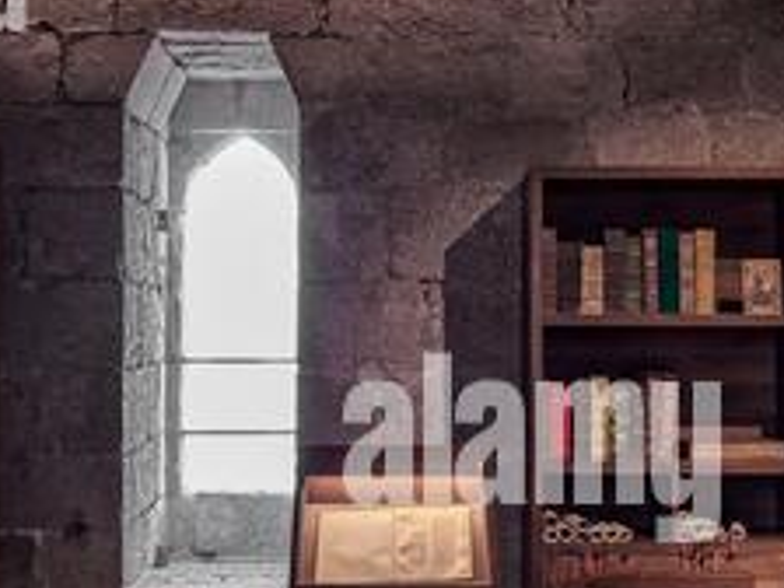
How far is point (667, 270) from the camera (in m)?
5.812
